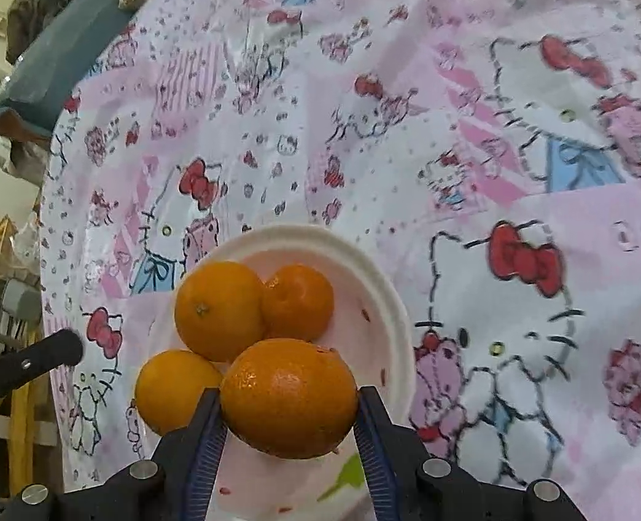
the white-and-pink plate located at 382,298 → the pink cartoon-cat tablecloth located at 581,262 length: 0.11 metres.
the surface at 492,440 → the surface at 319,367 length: 0.11 metres.
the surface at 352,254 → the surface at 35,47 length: 0.57 metres.
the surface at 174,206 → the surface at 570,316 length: 0.31 metres.
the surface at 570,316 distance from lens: 0.15 metres.
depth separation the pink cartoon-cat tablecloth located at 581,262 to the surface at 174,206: 0.17 metres.
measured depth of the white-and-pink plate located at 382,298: 0.20 metres.
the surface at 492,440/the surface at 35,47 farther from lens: The surface at 35,47.
